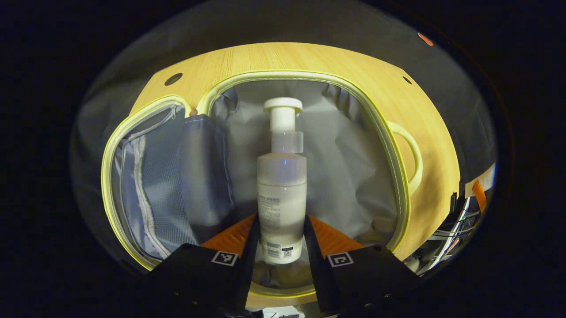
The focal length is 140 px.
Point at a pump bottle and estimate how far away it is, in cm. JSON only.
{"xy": [281, 194], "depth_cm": 10.6}
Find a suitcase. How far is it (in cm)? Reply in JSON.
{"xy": [399, 176], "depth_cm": 13.0}
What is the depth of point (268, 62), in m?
0.253
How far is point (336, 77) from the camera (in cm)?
16.1
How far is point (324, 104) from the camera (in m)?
0.202
